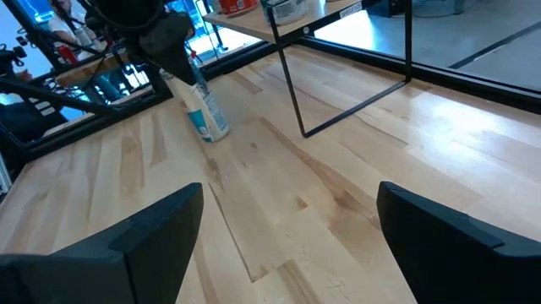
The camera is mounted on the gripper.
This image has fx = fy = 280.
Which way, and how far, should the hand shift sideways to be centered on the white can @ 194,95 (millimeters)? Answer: 121 millimeters to the left
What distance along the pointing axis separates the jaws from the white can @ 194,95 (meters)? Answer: roughly 0.320 meters
